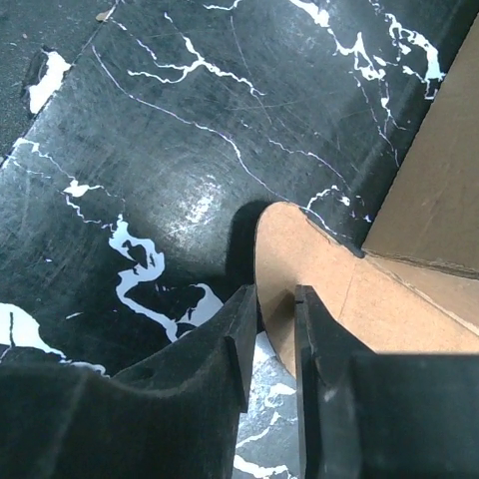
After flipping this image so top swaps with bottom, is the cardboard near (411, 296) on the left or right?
Right.

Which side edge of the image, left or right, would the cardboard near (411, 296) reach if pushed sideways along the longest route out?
Left.

